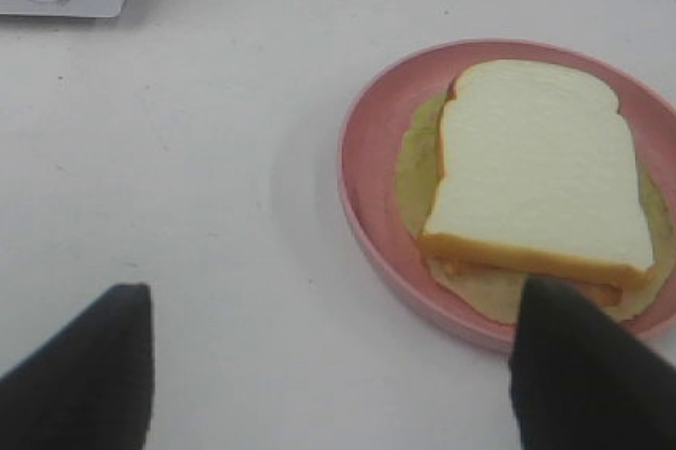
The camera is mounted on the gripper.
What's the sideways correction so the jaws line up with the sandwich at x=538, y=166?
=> right by 109 mm
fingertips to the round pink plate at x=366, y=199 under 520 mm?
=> yes
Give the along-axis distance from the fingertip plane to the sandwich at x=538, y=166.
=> 262 mm
